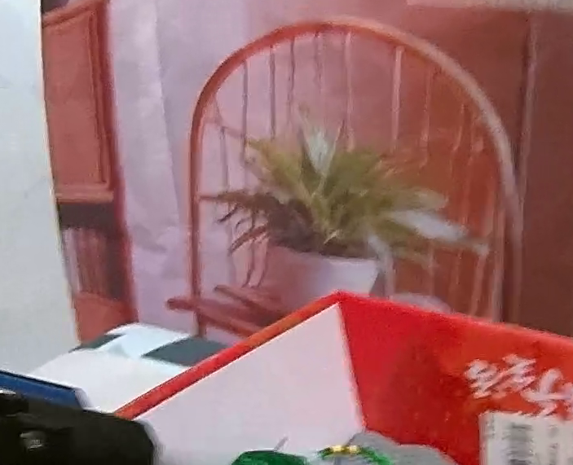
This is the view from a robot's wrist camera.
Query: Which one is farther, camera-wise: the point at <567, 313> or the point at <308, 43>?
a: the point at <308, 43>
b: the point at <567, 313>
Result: a
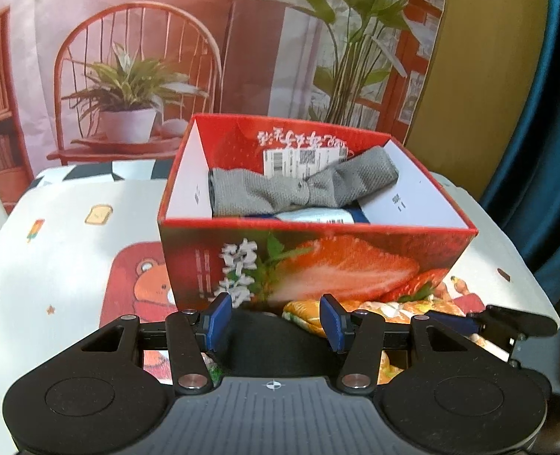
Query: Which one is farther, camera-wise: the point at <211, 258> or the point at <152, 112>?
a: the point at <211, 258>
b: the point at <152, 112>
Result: b
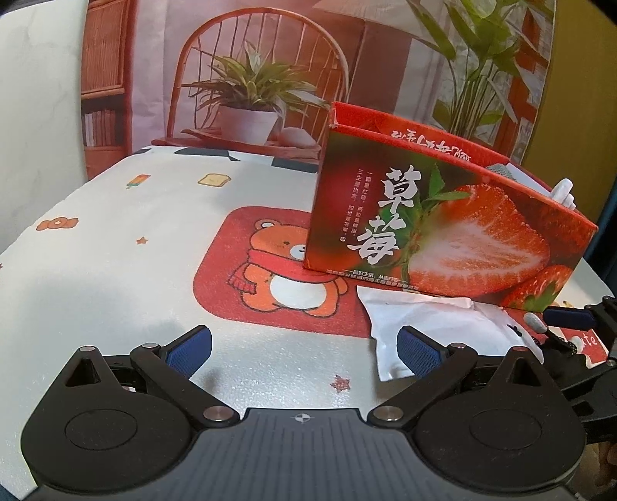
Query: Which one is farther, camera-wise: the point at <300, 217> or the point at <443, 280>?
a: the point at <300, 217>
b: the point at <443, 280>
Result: a
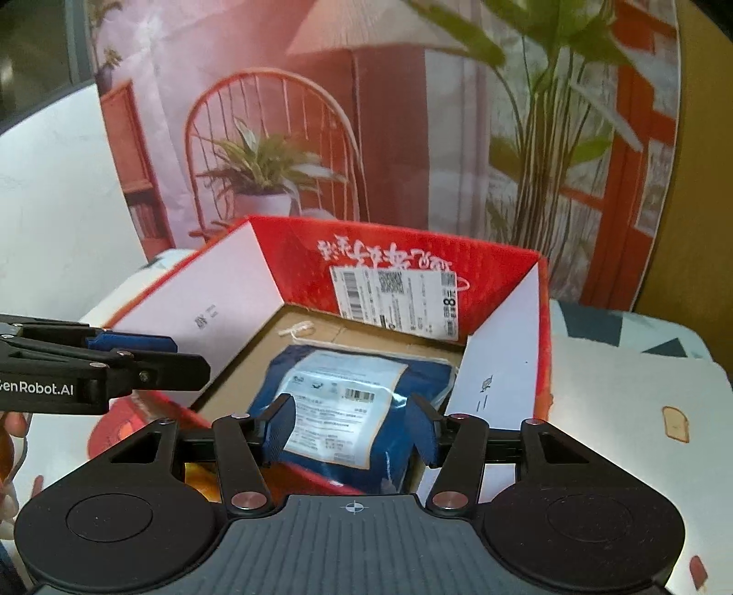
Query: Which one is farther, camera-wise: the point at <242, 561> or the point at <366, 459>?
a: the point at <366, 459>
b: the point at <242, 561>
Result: a
